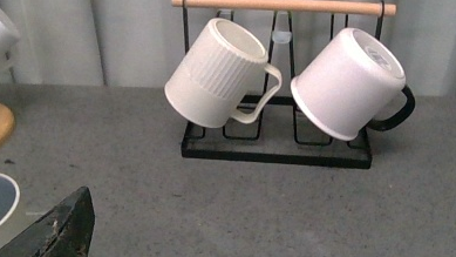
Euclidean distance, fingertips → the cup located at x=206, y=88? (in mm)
approximately 395 mm
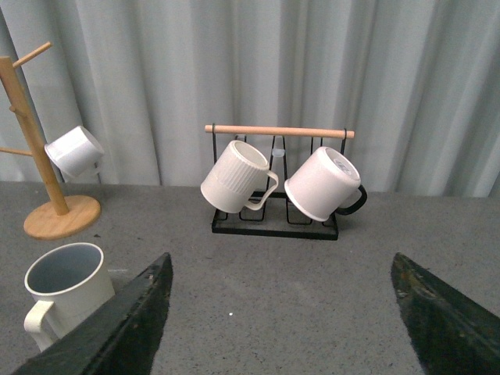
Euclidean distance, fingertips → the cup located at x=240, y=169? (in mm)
approximately 384 mm
